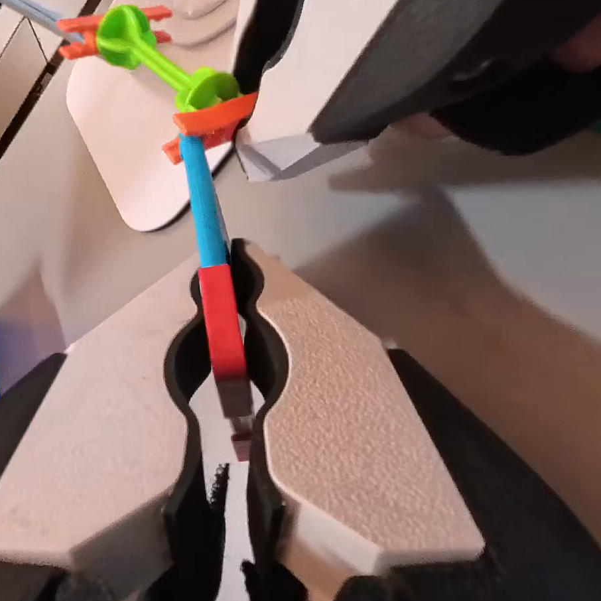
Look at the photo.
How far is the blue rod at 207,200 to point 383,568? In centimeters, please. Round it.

8

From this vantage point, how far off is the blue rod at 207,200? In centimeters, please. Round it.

12

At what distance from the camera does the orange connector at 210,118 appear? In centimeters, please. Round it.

13

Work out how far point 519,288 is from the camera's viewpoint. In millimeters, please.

140

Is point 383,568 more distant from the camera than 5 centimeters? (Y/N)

Y

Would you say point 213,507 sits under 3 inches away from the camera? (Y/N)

N

